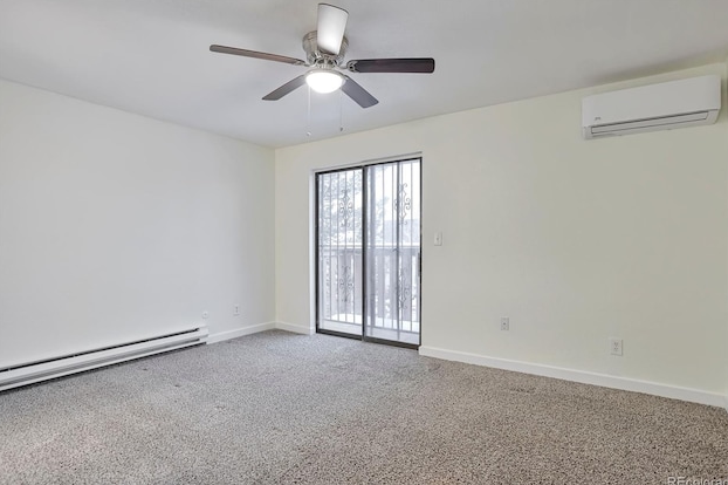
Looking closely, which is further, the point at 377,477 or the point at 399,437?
the point at 399,437

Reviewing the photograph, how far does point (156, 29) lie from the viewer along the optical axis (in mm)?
2101

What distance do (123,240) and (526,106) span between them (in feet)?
12.2

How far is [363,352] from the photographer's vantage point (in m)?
3.74

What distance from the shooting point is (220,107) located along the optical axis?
3.30m

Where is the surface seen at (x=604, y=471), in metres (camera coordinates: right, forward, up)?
(1.15, 1.77, -1.09)

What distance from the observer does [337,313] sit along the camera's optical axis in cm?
448

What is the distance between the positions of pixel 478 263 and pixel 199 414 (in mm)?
2465

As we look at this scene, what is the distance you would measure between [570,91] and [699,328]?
75.4 inches

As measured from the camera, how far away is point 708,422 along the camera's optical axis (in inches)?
87.4

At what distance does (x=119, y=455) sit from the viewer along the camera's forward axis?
195cm

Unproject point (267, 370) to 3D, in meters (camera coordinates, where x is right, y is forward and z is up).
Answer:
(-0.82, 3.21, -1.09)

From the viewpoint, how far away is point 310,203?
14.9 feet

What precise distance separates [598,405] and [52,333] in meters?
4.06

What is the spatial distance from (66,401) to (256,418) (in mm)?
1416

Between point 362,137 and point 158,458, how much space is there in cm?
326

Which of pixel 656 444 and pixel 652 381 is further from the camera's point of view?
pixel 652 381

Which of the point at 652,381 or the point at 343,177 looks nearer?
the point at 652,381

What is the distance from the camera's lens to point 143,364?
11.1 ft

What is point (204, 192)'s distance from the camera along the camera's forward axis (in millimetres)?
4054

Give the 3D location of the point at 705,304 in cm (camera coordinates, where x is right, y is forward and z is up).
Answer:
(229, 249, -41)

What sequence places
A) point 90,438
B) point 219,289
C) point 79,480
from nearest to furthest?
point 79,480, point 90,438, point 219,289

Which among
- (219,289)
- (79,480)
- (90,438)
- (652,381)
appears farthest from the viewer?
(219,289)
